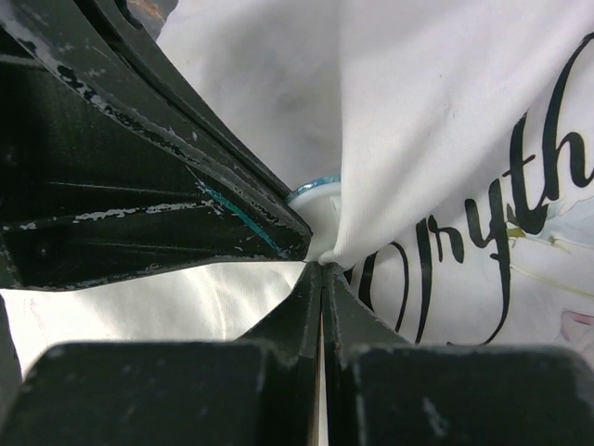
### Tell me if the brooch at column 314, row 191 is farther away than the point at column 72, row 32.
yes

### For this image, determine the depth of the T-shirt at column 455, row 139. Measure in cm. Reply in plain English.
The range from the camera to the T-shirt at column 455, row 139 is 11.4cm.

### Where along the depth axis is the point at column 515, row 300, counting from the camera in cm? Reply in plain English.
From where the picture was taken, the point at column 515, row 300 is about 12.4cm away.

